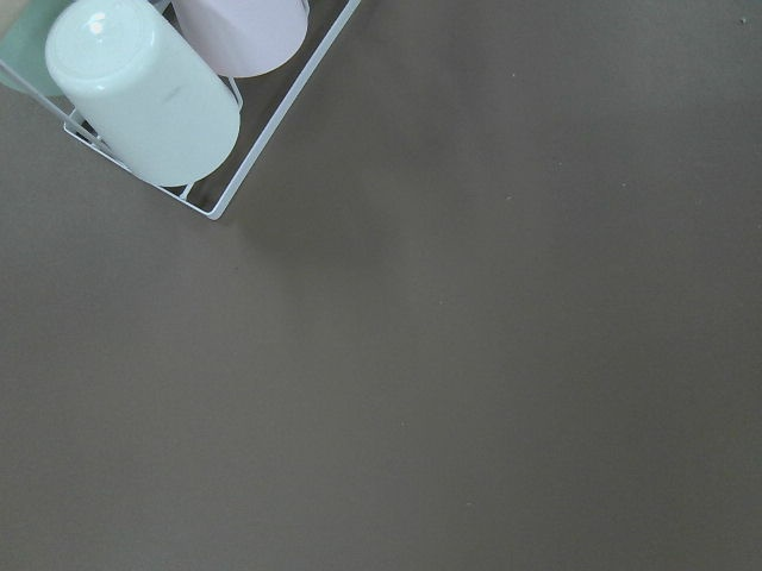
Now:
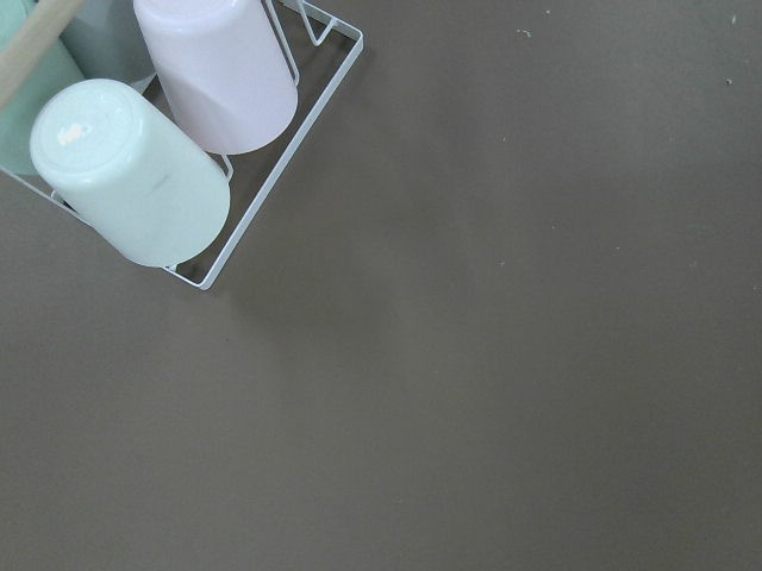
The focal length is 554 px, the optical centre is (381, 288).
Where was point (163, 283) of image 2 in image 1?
[174, 212]
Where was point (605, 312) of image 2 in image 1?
[607, 248]
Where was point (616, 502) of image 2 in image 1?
[610, 431]
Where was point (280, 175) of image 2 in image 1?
[289, 108]
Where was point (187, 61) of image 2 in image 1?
out of view
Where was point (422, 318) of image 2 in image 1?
[426, 250]
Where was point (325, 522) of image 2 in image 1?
[329, 443]
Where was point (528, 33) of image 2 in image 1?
out of view
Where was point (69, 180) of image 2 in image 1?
[83, 86]
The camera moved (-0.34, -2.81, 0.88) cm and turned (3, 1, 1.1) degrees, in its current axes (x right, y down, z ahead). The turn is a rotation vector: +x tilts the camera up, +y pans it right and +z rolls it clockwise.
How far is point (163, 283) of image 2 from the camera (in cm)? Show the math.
Match in image 1: (174, 212)
Lens distortion: small
Without the rotation = (174, 212) rotated by (-3, -1, -1.1) degrees = (163, 245)
Disparity in y = 245 − 283 = -38 px
Pixels from centre = 245 − 288 = -43 px
Depth = (focal length × move down − pixels from centre × move ahead) ÷ disparity = (554 × (-2.81) − (-43) × 0.88) ÷ (-38) = (-1556.74 − (-37.84)) ÷ (-38) = -1518.9 ÷ (-38) = 40.0 cm
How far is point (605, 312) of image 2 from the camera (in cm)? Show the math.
Match in image 1: (607, 248)
Lens distortion: small
Without the rotation = (607, 248) rotated by (-3, -1, -1.1) degrees = (595, 273)
Disparity in y = 273 − 312 = -39 px
Pixels from centre = 273 − 288 = -15 px
Depth = (focal length × move down − pixels from centre × move ahead) ÷ disparity = (554 × (-2.81) − (-15) × 0.88) ÷ (-39) = (-1556.74 − (-13.2)) ÷ (-39) = -1543.54 ÷ (-39) = 39.6 cm
